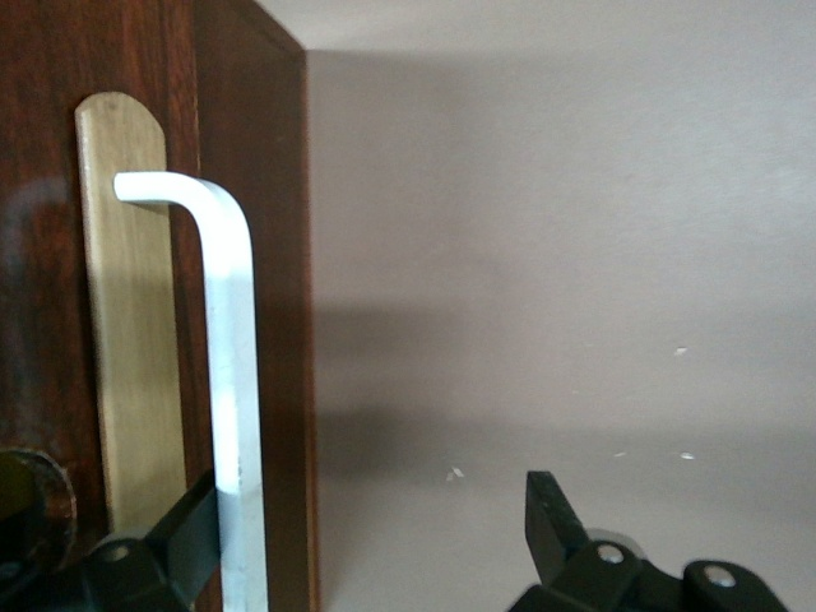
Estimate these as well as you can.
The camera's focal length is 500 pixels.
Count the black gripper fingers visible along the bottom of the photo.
two
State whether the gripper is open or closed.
open
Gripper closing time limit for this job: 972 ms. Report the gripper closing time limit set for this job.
972 ms
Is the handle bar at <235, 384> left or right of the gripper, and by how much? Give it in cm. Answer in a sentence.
The lateral shift required before the jaws line up with the handle bar at <235, 384> is 3.5 cm left.
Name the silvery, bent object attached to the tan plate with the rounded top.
a door handle
